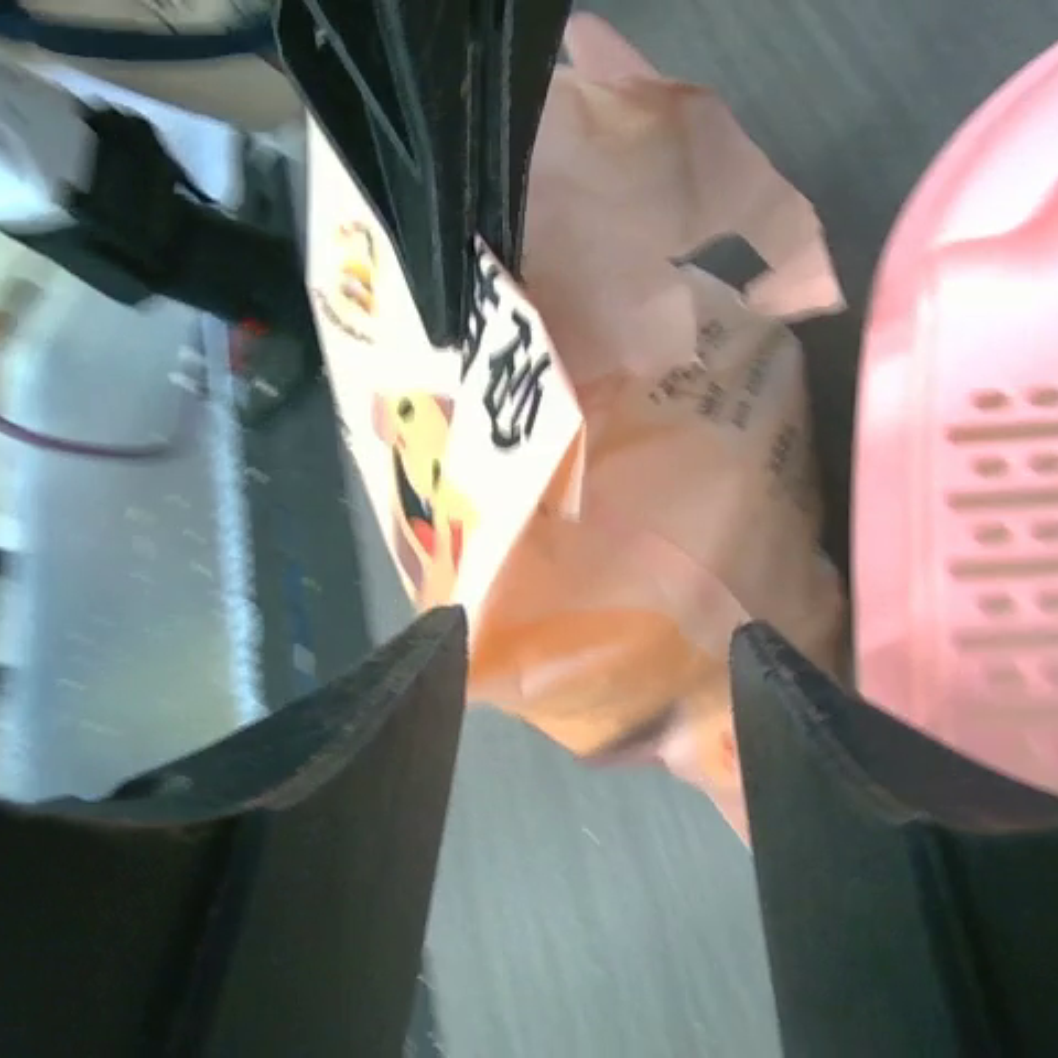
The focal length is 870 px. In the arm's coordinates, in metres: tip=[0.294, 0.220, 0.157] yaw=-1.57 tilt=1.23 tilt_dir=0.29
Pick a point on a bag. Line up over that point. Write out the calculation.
Bag: pixel (675, 463)
Spot straight below the gripper: (902, 684)
Offset right in the image ≈ -0.019 m
Offset up in the image ≈ 0.050 m
Image right, in the arm's axes = (cos(yaw), sin(yaw)) = (cos(-1.57), sin(-1.57)) = (0.001, -1.000)
Image up, in the arm's axes = (-sin(yaw), cos(yaw)) = (1.000, 0.001)
Move = offset right × image right + offset up × image up = -0.019 × (0.001, -1.000) + 0.050 × (1.000, 0.001) = (0.050, 0.019) m
New position = tip + move = (0.294, 0.220) + (0.050, 0.019) = (0.344, 0.239) m
Distance to move = √(0.050² + 0.019²) = 0.053 m
Already lined up (within 0.02 m)? 0.053 ≥ 0.02, so no
